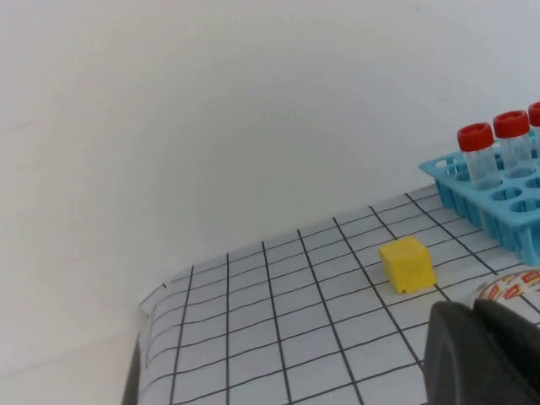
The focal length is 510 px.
**Does the yellow cube near 406,257 have a width larger than 10 cm?**
No

**Looking at this photo, what's the depth of the yellow cube near 406,257 (cm)?**
It's 46.7 cm away.

**Could you estimate how far the cap near 510,124 is from the camera (cm)?**
The depth is 47.1 cm.

**Give me the direct distance from the yellow cube near 406,257 to the cap near 510,124. Use cm.**
The distance is about 15.5 cm.

